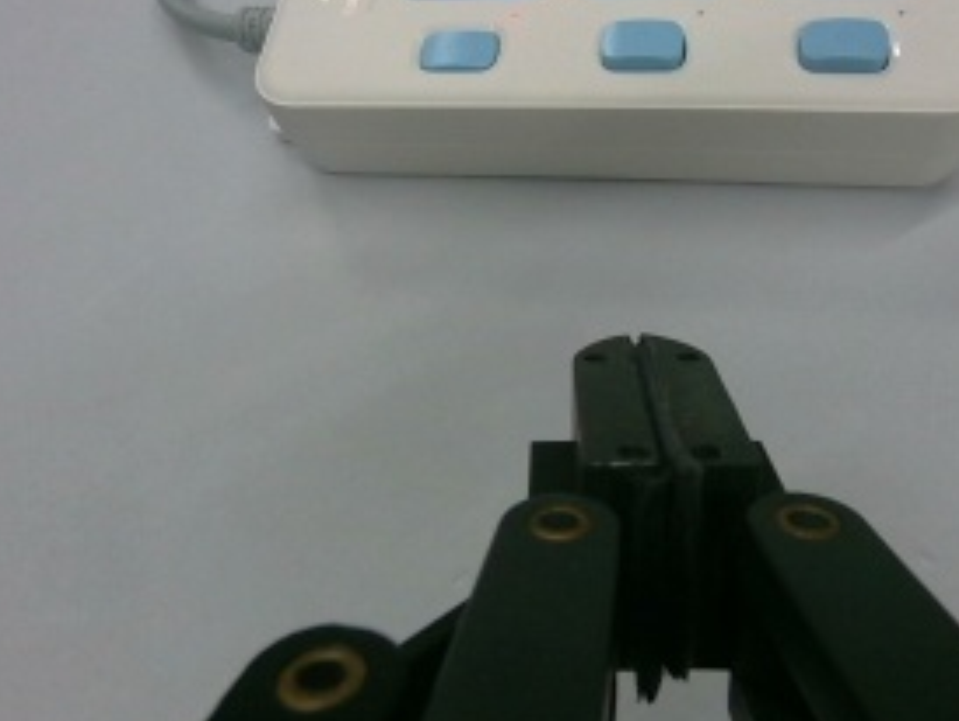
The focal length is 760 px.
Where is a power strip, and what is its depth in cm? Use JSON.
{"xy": [670, 54], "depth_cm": 16.1}
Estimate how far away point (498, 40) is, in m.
0.172
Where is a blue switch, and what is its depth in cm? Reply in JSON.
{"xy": [845, 43], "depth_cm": 15.6}
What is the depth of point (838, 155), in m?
0.166
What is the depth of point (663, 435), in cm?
8.6
